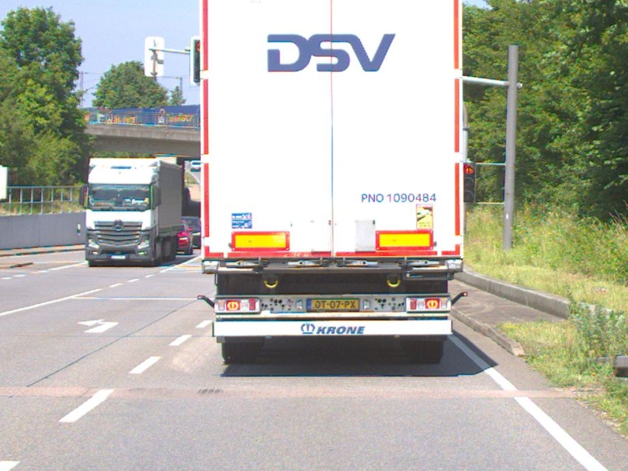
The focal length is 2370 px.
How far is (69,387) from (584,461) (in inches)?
296

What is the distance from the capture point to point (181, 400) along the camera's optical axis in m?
20.2

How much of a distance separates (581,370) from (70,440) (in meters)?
8.52

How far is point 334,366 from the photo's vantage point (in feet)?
82.5

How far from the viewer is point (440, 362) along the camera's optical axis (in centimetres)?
2563

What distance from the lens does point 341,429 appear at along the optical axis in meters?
17.3

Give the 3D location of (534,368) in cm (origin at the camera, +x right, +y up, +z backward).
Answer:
(234, -140, -2508)

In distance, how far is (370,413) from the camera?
1868 cm

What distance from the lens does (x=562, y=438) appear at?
16669 millimetres

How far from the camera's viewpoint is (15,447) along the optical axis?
15894mm

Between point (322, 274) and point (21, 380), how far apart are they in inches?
189

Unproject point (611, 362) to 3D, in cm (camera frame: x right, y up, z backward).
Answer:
(298, -126, -2361)

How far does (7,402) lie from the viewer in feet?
65.3

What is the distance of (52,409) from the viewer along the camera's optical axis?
62.9 feet

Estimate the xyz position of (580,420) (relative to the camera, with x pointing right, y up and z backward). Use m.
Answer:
(2.05, -1.42, -18.16)
